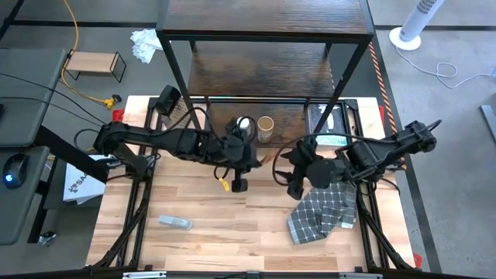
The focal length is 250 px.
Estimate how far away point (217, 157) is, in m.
0.59
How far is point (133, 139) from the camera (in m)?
0.61
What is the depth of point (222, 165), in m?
0.67
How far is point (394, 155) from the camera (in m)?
0.78
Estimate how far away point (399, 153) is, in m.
0.77
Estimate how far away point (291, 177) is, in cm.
67.1
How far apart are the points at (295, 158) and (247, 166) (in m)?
0.15
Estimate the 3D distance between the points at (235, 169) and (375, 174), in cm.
52.4
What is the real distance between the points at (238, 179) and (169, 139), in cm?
21.2
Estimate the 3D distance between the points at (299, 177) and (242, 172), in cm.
15.9
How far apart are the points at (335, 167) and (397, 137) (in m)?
0.20
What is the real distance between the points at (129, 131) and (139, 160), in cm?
30.6
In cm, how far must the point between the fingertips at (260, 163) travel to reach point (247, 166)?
7.5
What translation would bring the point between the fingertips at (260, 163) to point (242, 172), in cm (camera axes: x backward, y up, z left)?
6.4, -1.8, 5.4
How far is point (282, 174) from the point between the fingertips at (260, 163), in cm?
9.6
